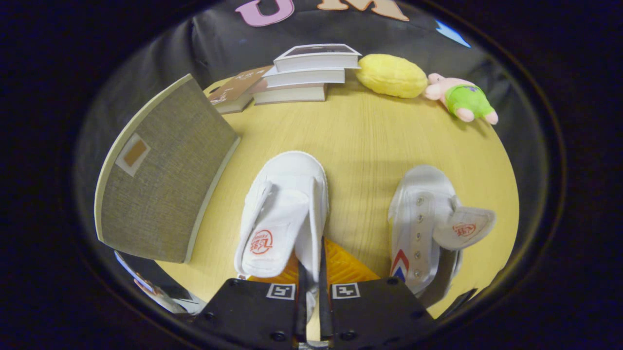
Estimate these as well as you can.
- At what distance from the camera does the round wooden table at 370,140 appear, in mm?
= 231
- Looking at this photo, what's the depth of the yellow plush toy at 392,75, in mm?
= 216
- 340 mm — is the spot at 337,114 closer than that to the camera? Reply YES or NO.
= YES
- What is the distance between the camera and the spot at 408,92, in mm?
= 243
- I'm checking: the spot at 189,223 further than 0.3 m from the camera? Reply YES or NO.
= NO
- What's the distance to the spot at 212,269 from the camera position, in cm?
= 15.5
